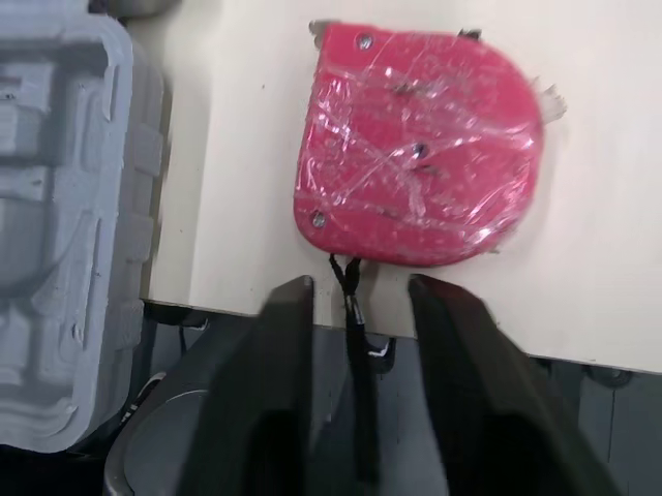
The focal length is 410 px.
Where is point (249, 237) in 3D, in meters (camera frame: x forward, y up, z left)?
(0.123, 0.004, 0.025)

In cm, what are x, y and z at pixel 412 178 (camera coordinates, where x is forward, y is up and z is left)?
(9.8, 1.8, -1.9)

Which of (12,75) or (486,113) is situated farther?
(12,75)

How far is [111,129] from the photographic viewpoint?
0.356 feet

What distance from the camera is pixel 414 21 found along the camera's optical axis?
0.115 meters

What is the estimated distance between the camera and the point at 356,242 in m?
0.101

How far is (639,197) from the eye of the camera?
0.336 ft

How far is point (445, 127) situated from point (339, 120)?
0.026m

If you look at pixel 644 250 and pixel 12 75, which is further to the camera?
pixel 12 75

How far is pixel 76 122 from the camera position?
0.126 meters

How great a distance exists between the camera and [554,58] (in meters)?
0.107

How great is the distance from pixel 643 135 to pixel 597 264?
3.5cm

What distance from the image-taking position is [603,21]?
10.6 centimetres

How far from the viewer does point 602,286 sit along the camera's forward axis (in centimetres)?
10.3

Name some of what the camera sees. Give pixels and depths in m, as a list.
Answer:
- tape measure [419, 145]: 0.098 m
- table [238, 156]: 0.124 m
- strap [339, 271]: 0.114 m

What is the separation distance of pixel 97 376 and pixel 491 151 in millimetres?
118

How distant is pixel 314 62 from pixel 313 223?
53 mm
